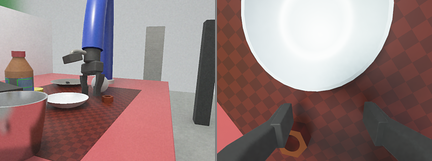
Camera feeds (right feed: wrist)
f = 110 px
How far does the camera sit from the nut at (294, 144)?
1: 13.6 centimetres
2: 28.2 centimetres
1
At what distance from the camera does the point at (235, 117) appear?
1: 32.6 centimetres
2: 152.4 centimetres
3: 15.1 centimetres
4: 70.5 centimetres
3
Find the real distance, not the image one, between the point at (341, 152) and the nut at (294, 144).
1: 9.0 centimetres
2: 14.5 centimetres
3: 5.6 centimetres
3
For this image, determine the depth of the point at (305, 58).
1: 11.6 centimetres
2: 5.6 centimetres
1
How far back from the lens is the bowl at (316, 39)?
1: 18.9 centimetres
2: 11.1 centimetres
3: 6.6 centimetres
2
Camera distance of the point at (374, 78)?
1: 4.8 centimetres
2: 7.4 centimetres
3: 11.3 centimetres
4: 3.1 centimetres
3
